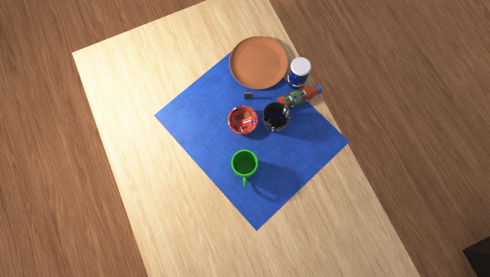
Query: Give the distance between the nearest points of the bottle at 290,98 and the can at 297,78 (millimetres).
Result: 7 mm
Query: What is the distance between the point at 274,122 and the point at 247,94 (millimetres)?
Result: 131 mm
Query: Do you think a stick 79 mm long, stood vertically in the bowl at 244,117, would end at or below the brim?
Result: nope
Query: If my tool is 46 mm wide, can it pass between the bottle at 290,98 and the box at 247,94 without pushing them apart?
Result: yep
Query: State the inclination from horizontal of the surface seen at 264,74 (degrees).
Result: 0 deg
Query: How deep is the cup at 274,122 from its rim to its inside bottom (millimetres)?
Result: 86 mm
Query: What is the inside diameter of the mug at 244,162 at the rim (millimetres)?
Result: 71 mm
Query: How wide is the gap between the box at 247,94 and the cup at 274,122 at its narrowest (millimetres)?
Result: 73 mm
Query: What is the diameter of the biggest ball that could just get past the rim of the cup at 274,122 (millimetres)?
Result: 85 mm
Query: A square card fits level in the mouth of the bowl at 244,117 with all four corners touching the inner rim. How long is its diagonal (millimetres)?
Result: 90 mm
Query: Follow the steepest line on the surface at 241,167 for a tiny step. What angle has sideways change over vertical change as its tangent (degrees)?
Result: 90 deg
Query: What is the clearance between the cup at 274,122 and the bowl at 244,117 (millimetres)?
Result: 18 mm
